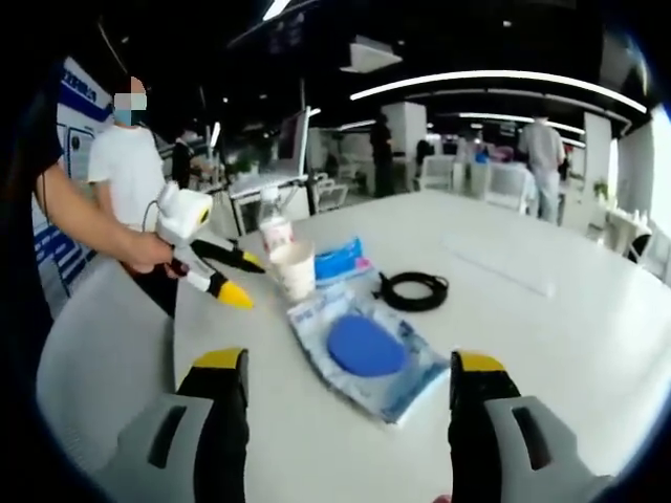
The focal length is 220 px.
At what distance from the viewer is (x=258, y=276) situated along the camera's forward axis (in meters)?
0.434

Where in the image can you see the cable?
(414, 287)

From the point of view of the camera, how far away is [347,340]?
0.857ft

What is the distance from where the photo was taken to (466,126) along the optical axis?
271.5 cm

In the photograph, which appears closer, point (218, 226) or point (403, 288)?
point (403, 288)

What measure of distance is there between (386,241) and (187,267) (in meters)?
0.436

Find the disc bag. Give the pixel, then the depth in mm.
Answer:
[362, 346], 250 mm

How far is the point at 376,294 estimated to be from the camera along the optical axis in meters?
0.339

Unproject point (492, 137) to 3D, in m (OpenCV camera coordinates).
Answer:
(2.140, -1.733, 2.420)

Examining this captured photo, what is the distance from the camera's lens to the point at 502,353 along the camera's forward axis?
0.700 ft

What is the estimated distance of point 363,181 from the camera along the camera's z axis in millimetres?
4152

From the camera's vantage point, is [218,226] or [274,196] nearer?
[274,196]

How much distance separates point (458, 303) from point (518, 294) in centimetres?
12.9

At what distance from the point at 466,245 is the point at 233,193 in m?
0.676

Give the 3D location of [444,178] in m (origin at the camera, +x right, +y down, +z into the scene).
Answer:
(1.346, -1.064, 2.749)

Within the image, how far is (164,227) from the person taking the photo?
0.710 feet

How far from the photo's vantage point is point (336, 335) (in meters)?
0.269

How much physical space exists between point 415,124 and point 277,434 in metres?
4.189

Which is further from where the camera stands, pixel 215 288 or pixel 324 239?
pixel 324 239
